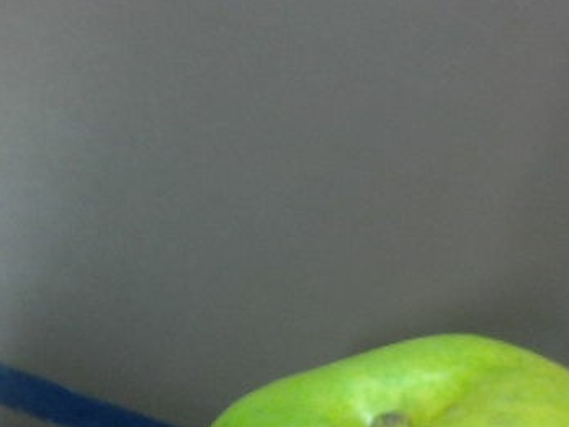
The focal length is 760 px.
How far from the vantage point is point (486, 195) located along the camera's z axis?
0.20 m

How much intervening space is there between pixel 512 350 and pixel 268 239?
86mm

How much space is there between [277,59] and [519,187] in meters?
0.07

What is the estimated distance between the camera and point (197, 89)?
0.662 feet

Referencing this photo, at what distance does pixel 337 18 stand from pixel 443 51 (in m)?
0.03

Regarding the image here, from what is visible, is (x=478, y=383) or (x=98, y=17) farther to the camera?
(x=98, y=17)

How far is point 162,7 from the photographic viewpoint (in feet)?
0.67

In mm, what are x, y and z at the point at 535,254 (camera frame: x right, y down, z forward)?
(66, 11, 196)

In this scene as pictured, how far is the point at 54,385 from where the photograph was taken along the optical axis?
198 mm

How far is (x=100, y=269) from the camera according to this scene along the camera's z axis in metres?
0.20

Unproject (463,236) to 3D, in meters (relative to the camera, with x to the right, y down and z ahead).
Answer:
(0.047, 0.006, 0.197)

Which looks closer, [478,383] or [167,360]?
[478,383]

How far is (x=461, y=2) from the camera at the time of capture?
20.0cm

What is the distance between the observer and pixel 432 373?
12.4cm

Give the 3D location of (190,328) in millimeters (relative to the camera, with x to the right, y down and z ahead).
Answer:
(-24, 30, 198)

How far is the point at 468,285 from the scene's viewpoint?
19.6 centimetres

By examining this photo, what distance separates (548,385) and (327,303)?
0.09 m

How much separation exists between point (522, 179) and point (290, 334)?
0.07 m

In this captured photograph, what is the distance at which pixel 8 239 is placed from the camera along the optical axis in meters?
0.20

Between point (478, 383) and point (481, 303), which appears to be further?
point (481, 303)

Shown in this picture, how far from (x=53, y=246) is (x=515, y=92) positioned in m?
0.13
